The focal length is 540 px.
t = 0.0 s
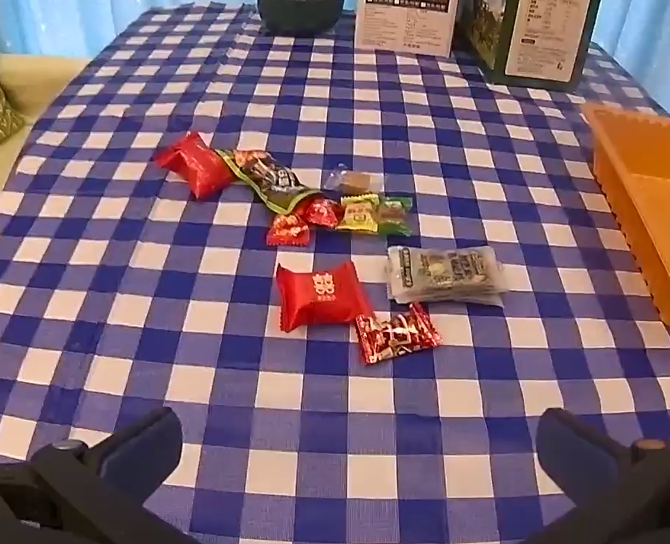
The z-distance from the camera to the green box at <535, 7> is 56.8 centimetres.
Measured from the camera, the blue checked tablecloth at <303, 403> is 32.3 centimetres away.
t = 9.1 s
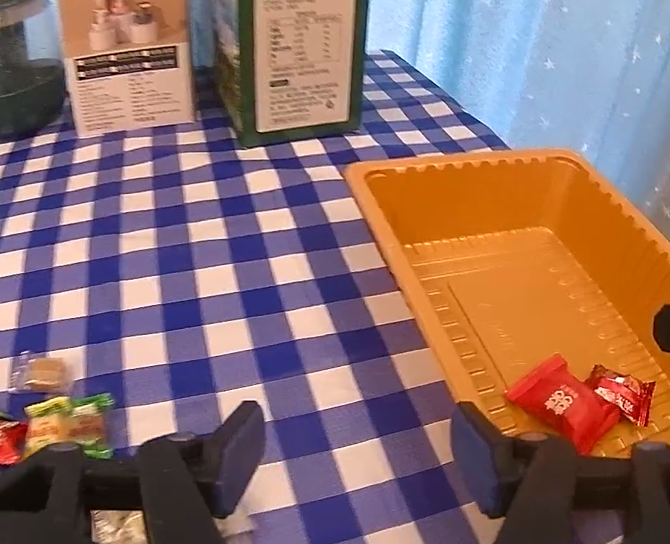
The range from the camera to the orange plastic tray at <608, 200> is 39.1 centimetres.
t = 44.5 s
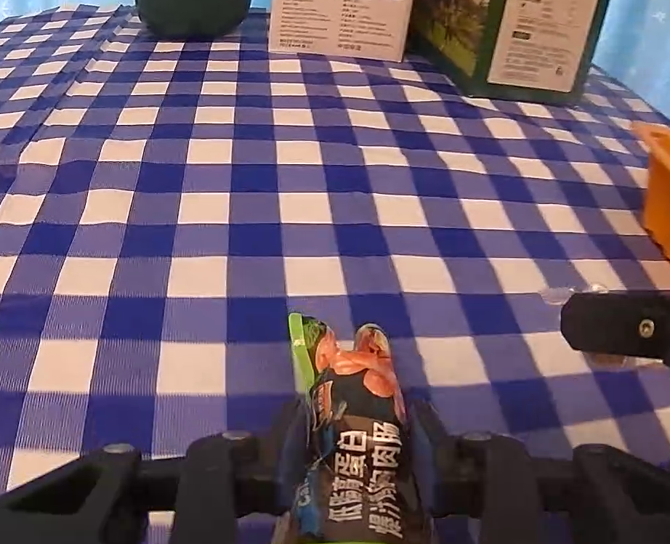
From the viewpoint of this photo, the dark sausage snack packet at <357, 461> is 13.0 centimetres away.
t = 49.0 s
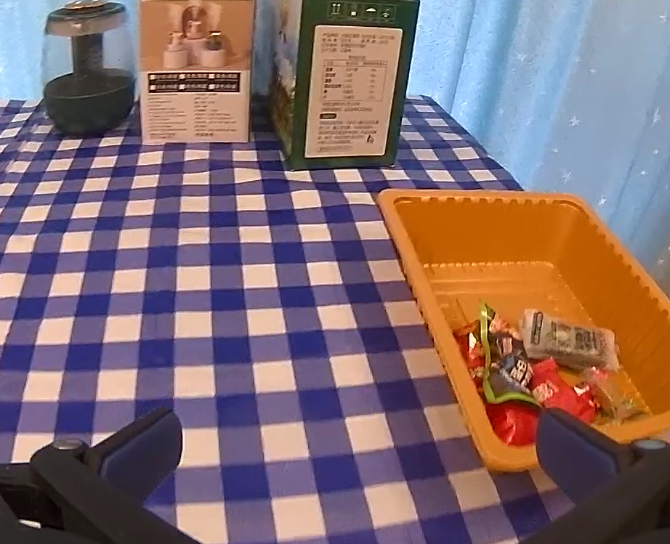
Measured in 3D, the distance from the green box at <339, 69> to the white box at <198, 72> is 17.2 centimetres.
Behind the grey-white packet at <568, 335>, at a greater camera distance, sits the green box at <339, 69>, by 13.9 centimetres.
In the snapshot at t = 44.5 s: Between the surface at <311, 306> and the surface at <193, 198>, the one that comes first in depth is the surface at <311, 306>.
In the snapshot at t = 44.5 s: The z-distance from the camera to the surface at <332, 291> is 25.8 centimetres.
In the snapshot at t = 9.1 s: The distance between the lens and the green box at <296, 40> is 46.5 centimetres.
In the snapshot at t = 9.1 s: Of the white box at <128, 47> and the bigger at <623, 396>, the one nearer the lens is the bigger.
